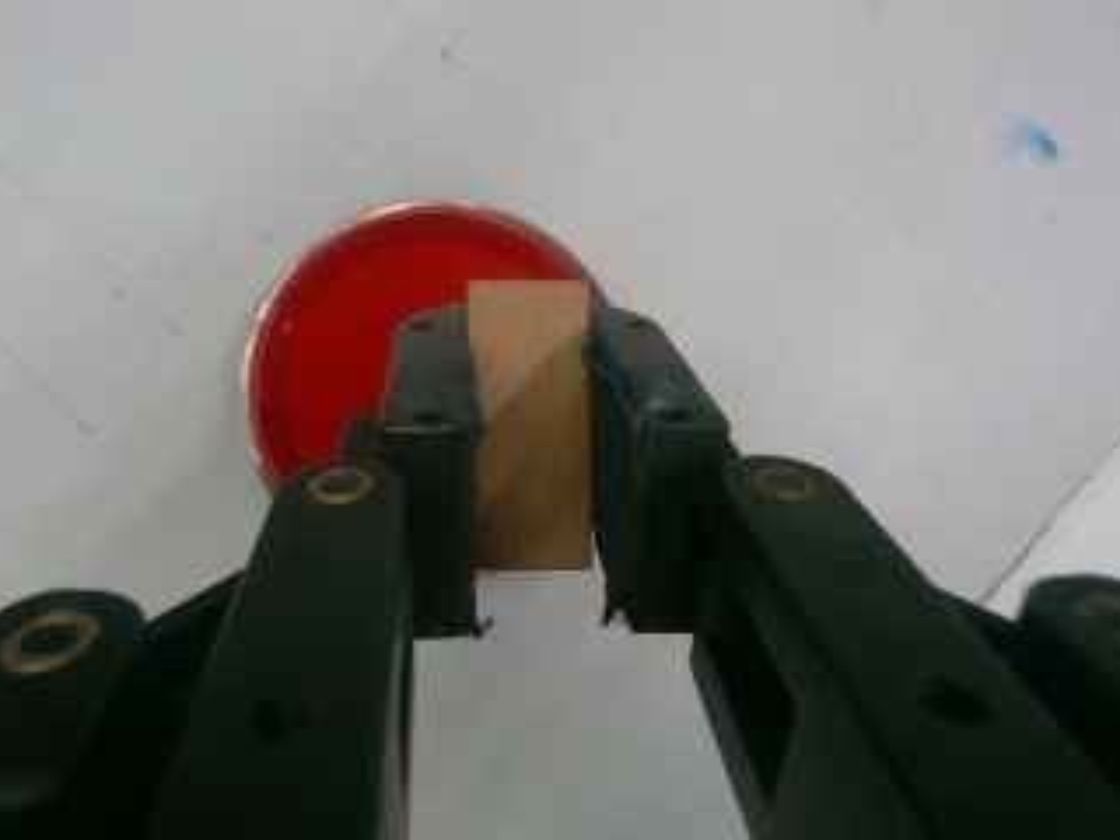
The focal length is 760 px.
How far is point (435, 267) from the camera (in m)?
0.160
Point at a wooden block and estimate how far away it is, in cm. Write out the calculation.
Location: (526, 316)
Edges: (530, 285), (530, 568)
Apparent size = 568 − 285 = 283 px
Physical size ≈ 3.8 cm
Depth = focal length × physical size ÷ apparent size = 760 × 3.8 ÷ 283 = 10.2 cm
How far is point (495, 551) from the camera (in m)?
0.102
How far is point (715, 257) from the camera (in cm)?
17.2
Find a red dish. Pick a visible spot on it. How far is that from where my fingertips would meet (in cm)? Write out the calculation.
Where the fingertips would meet: pixel (517, 387), depth ≈ 10.8 cm
Red dish: pixel (393, 271), depth ≈ 16.0 cm
Ahead = object depth − fingertip depth = 16.0 − 10.8 = 5.2 cm
Right of the fingertips ≈ -2.4 cm
Down from the fingertips ≈ -2.7 cm
Straight-line distance = √(ahead² + right² + down²) = √(5.2² + (-2.4)² + (-2.7)²) = 6.3 cm
